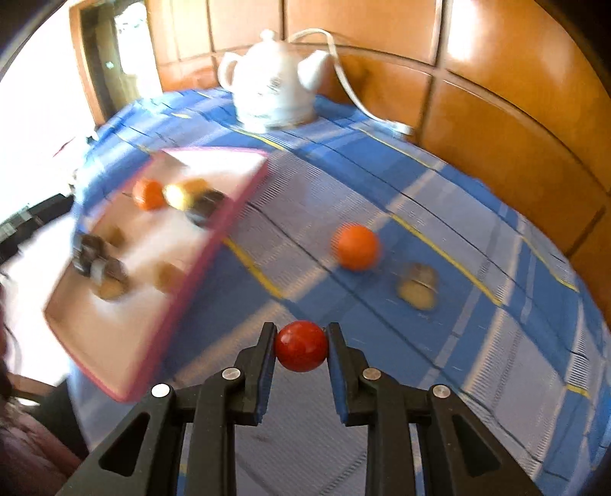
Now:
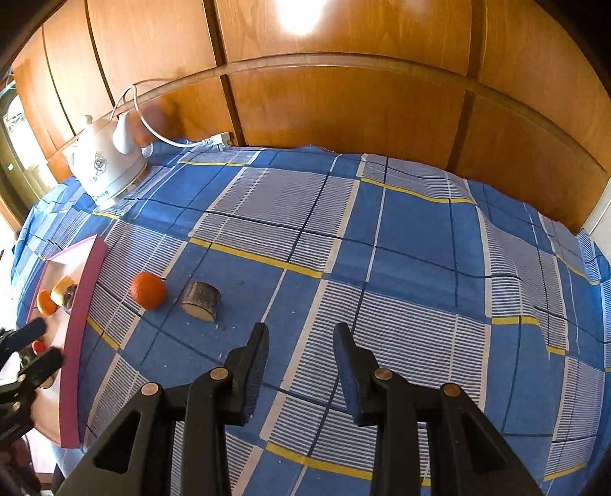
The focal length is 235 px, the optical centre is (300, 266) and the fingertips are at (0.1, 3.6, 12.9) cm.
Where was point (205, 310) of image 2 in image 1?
[434, 297]
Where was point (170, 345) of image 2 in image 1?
[365, 317]
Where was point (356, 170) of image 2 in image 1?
[517, 225]
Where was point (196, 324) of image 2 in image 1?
[401, 306]
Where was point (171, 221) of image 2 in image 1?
[362, 182]
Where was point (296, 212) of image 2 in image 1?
[482, 239]
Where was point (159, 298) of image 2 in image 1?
[371, 261]
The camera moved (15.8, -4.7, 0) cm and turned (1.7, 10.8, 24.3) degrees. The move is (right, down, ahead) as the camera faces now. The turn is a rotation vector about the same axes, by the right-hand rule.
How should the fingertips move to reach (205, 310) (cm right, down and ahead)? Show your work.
Same point in image 1: (434, 297)
Lens distortion: too large to triangulate
Depth ≈ 18.4 cm
Right of the camera ≈ -8.0 cm
Down from the camera ≈ 3.7 cm
Offset = (right, down, depth) - fingertips = (-8.0, 3.7, 18.4) - (0.1, 3.6, 12.9) = (-8.1, 0.1, 5.5) cm
Between the fingers? no
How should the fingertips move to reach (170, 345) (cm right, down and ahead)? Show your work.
Same point in image 1: (365, 317)
Lens distortion: too large to triangulate
Depth ≈ 19.1 cm
Right of the camera ≈ -12.4 cm
Down from the camera ≈ 7.6 cm
Offset = (right, down, depth) - fingertips = (-12.4, 7.6, 19.1) - (0.1, 3.6, 12.9) = (-12.5, 4.0, 6.2) cm
Between the fingers? no
